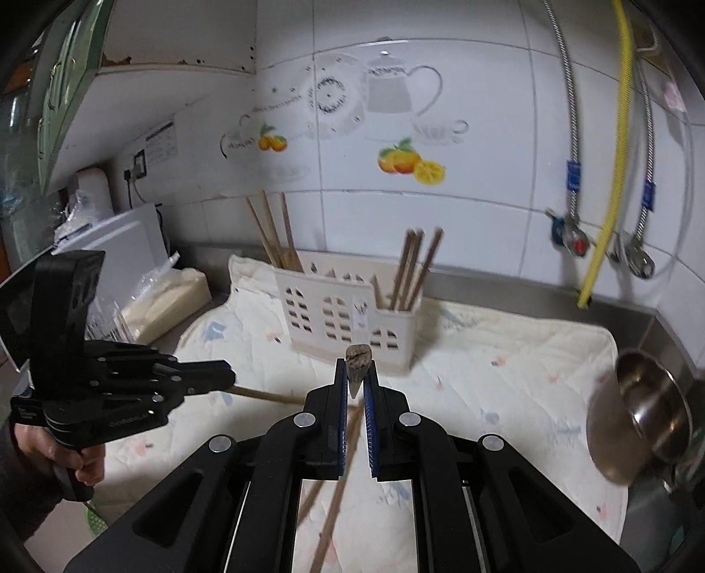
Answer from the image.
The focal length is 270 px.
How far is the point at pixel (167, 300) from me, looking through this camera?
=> From the lens, the point at pixel (167, 300) is about 18.9 inches away.
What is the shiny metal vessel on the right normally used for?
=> It is normally used for holding or heating liquids or food.
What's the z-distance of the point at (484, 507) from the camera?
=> The camera's distance to the point at (484, 507) comes out to 1.9 inches.
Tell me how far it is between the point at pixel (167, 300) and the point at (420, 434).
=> Taking depth into account, the point at pixel (167, 300) and the point at (420, 434) are 22.9 inches apart.
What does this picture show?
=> Black grippers are working over a quilted mat on a kitchen counter, with a perforated holder of sticks in the middle and a metal pot on the right.
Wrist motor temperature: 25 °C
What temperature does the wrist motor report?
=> 25 °C
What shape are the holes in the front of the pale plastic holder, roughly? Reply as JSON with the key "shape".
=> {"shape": "rounded rectangle"}
